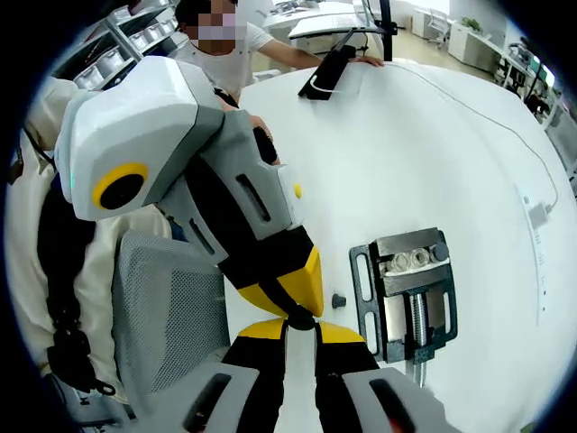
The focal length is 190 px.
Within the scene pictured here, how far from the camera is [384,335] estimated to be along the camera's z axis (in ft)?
0.577

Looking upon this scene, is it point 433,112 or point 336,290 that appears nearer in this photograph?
point 336,290

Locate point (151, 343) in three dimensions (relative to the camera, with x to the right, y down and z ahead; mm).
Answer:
(-205, 161, 173)

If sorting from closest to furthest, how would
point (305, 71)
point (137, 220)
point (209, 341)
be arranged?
1. point (137, 220)
2. point (209, 341)
3. point (305, 71)

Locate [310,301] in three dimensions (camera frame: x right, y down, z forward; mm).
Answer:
(8, 45, 111)

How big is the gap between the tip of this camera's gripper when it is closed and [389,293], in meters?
0.099

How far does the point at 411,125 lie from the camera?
10.46 inches

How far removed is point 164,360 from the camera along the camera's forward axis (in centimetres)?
18.2

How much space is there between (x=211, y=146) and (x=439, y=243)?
0.669 feet

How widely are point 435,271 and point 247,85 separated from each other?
83.6 cm

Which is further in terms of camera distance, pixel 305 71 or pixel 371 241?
pixel 305 71

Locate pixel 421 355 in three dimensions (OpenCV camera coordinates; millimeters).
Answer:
(132, 135, 136)

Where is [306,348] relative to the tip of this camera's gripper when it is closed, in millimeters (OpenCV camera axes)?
(9, 90, 82)

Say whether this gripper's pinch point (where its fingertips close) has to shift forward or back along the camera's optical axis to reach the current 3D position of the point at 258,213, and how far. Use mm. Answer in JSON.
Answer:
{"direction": "back", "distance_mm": 31}

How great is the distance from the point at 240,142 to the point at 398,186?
236mm

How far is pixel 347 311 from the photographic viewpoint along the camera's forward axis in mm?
211

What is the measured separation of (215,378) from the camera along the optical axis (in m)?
0.044

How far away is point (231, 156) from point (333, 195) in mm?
197

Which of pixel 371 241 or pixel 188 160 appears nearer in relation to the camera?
pixel 188 160

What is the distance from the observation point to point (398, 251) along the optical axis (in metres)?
0.178

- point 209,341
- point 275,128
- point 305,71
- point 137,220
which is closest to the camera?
point 137,220

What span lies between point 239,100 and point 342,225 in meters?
0.437

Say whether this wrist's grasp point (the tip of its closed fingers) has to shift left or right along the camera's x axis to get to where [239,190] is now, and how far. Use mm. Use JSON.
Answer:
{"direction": "left", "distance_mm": 33}

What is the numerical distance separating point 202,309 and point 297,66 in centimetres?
79.0

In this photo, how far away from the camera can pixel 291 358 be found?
0.207m

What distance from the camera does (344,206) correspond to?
25.3 centimetres

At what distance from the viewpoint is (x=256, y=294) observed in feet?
0.388
